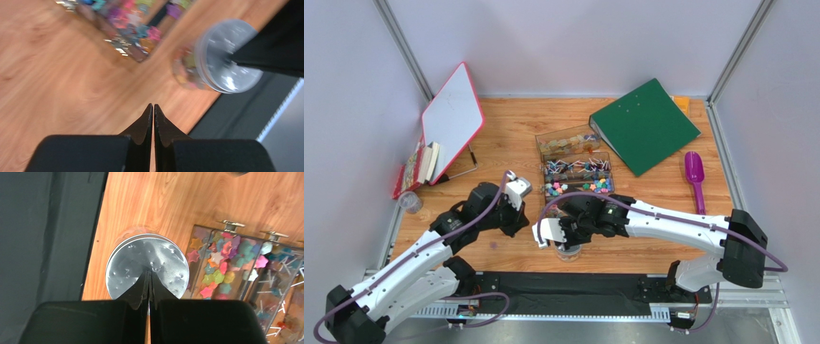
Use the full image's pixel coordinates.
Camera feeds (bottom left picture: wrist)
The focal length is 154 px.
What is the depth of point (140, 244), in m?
0.145
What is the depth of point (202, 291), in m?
0.283
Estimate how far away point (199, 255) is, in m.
0.258
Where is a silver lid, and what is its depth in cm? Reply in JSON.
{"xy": [147, 264], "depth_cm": 15.0}
